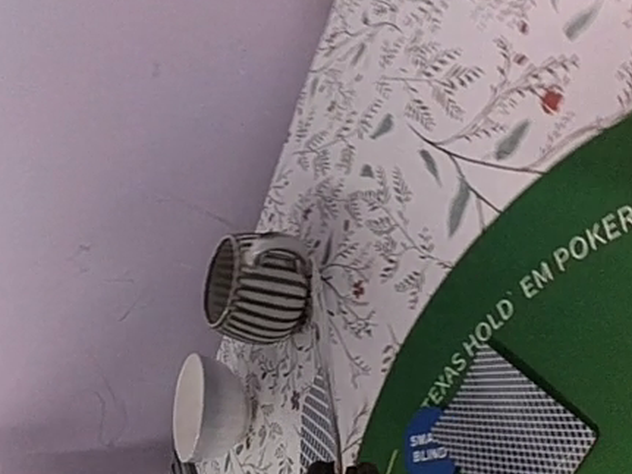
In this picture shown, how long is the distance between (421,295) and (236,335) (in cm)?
18.6

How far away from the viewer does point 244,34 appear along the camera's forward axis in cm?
60.4

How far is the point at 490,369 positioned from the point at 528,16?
212 millimetres

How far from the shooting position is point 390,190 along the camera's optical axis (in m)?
0.37

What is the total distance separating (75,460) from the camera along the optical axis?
0.68 metres

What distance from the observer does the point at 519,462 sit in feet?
0.67

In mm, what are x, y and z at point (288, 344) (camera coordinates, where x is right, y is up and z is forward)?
(-26, -101, 464)

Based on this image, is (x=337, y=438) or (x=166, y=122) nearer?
(x=337, y=438)

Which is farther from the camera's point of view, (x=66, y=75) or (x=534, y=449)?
(x=66, y=75)

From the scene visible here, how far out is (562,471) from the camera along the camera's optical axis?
0.18m

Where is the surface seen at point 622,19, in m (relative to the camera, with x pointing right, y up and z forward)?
(0.158, 0.112, 0.208)

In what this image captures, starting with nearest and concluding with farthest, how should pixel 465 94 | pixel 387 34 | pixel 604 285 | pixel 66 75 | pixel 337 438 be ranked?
pixel 604 285 < pixel 465 94 < pixel 337 438 < pixel 387 34 < pixel 66 75

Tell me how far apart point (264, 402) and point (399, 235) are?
0.789ft

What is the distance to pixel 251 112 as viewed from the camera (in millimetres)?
636

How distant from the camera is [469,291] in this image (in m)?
0.27

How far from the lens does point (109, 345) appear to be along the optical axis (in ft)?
2.15

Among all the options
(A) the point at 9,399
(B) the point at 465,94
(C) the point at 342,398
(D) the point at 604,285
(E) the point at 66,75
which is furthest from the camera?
(A) the point at 9,399

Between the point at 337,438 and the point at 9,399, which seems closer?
the point at 337,438

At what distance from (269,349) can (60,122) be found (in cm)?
37.2

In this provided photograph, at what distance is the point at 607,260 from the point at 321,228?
291 millimetres

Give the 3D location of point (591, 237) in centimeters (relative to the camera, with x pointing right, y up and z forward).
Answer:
(12.6, -0.1, 20.6)

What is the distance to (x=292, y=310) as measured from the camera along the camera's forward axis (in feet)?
1.39

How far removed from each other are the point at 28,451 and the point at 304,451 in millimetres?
532
